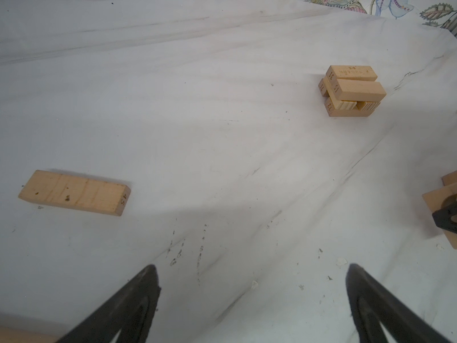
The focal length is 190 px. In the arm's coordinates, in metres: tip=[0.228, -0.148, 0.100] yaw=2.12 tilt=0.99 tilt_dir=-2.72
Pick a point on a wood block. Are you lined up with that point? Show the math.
Wood block: at (50, 188)
Going straight down, the gripper lands at: (230, 280)
Gap right in the picture: about -0.159 m
Gap up in the picture: about 0.064 m
Picture right, in the arm's axes = (cos(yaw), sin(yaw)) = (cos(2.12), sin(2.12)) = (-0.522, 0.853)
Picture up, in the arm's axes = (-sin(yaw), cos(yaw)) = (-0.853, -0.522)
Move = gap right * picture right + gap up * picture up = -0.159 * (-0.522, 0.853) + 0.064 * (-0.853, -0.522) = (0.028, -0.169) m
New position = tip + move = (0.228, -0.148) + (0.028, -0.169) = (0.256, -0.317) m
Distance to move = sqrt(0.028^2 + (-0.169)^2) = 0.171 m
Lined up (within 0.02 m)? 0.171 >= 0.02, so no
